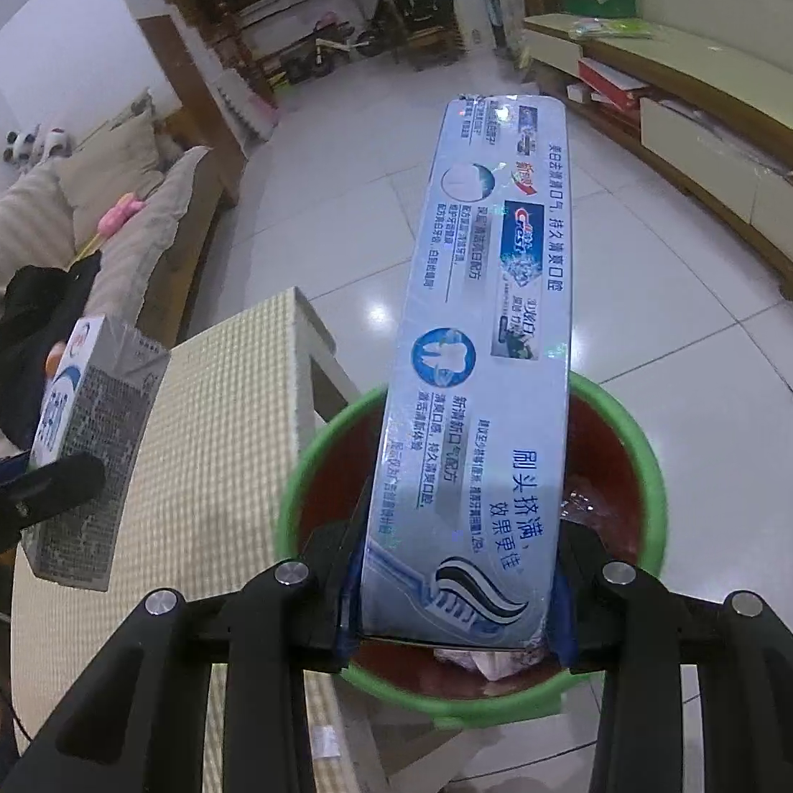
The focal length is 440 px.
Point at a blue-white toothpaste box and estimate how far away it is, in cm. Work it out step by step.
Pixel: (470, 470)
Opposite edges: (394, 361), (568, 379)
Size in the image = sqrt((568 - 394)^2 + (379 - 361)^2) = 175 px
Physical size ≈ 3.6 cm
Depth = focal length * physical size / size in the image = 440 * 3.6 / 175 = 9.1 cm
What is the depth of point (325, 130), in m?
2.171
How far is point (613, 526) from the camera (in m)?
0.279
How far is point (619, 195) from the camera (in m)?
1.152
